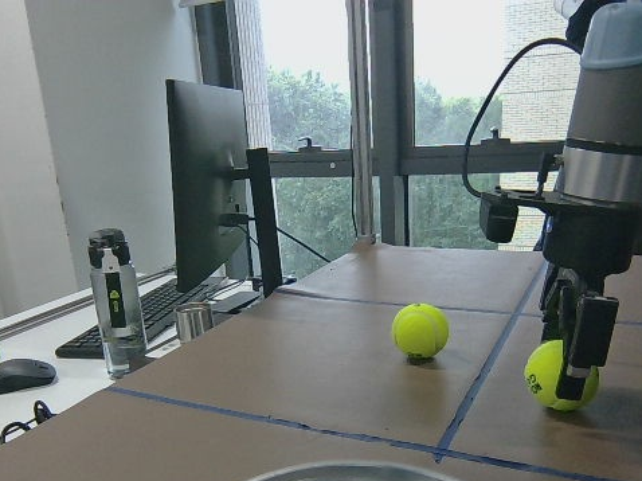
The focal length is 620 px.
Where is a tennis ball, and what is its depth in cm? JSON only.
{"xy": [419, 325], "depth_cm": 72.9}
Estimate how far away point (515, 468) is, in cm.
52.0
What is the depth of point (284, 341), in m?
0.85
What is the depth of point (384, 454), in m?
0.56
